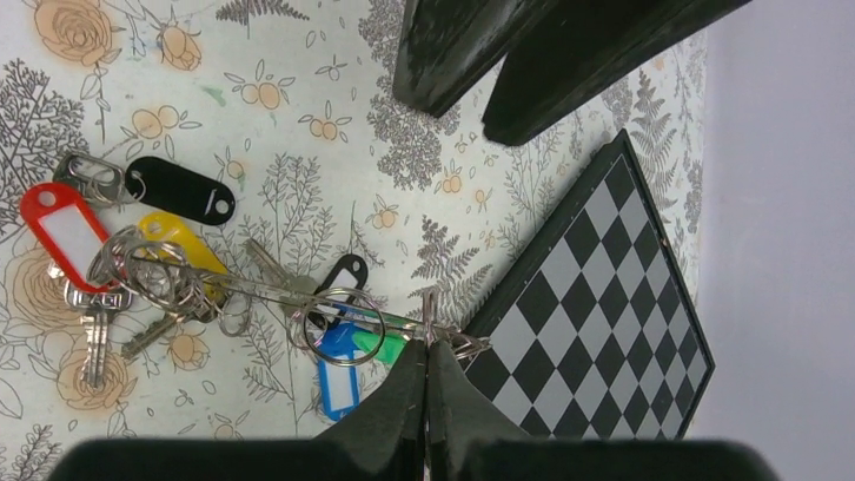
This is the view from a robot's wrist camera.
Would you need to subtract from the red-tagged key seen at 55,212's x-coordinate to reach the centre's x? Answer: No
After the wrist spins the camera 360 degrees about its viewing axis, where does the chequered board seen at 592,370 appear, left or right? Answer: Right
